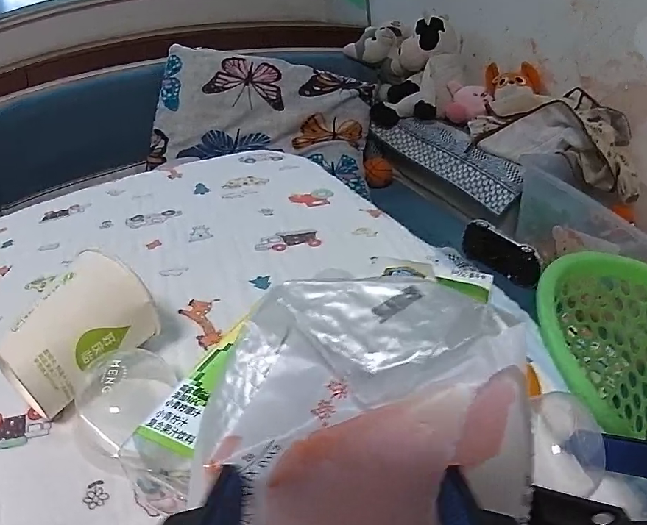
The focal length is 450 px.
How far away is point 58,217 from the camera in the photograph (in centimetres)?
41.5

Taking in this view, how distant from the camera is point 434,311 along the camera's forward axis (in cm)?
12.4

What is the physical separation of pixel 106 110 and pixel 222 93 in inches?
12.15

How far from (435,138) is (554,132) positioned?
1.085ft

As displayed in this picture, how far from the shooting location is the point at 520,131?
0.988m

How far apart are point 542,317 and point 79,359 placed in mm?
292

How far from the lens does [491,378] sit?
10.8cm

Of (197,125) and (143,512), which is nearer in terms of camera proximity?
(143,512)

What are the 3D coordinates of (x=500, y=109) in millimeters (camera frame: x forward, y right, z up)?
(1048, 436, 406)

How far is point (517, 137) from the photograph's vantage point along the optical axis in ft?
3.239

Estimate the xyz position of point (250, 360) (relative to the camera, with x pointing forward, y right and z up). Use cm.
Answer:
(12.5, -2.1, -2.7)

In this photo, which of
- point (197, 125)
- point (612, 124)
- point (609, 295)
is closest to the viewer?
point (609, 295)

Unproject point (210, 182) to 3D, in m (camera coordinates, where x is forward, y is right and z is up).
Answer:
(0.480, -0.121, 0.090)

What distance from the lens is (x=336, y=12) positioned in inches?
70.56

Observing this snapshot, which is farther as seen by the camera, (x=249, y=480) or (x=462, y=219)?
(x=462, y=219)

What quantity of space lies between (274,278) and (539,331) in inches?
7.62

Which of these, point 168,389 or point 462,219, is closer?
point 168,389

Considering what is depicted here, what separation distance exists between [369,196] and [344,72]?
46.5 cm

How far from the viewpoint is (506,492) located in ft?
0.344

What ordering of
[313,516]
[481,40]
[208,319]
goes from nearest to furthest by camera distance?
[313,516], [208,319], [481,40]

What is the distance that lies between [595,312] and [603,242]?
1.231ft

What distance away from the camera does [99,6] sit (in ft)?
4.723

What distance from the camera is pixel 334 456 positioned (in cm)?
10.4
